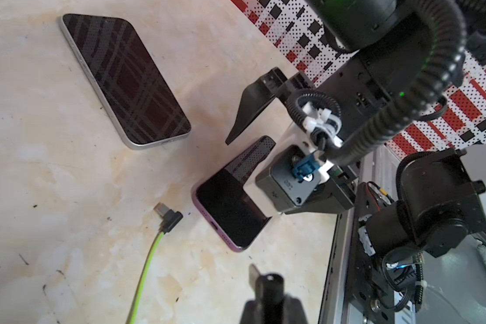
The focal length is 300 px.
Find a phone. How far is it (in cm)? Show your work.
Location: (139, 101)
Opposite edges: (88, 15), (163, 143)
Size in pixels = sqrt((163 - 88)^2 + (143 - 15)^2) = 148 px
True size: about 15.0 cm
Depth = focal length * true size / size in pixels = 300 * 15.0 / 148 = 30.4 cm
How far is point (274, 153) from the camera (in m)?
0.21
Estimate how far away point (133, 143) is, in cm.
25.9
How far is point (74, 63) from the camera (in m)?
0.27
